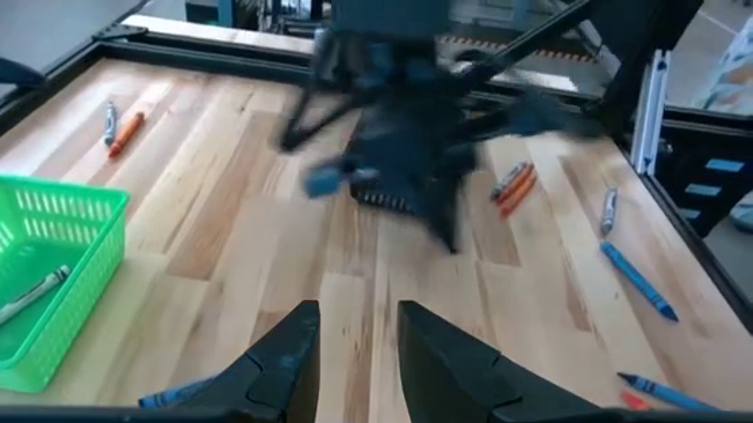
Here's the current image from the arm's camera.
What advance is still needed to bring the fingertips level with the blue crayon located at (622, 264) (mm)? Approx. 280 millimeters
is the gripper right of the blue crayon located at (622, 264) No
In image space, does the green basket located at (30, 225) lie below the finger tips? No
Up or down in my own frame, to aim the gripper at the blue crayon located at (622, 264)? Down
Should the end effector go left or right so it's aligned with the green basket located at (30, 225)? Left
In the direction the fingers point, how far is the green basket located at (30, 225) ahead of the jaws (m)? Approx. 0.236 meters
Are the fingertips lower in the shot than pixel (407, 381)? No
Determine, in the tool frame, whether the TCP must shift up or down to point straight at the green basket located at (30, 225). Down
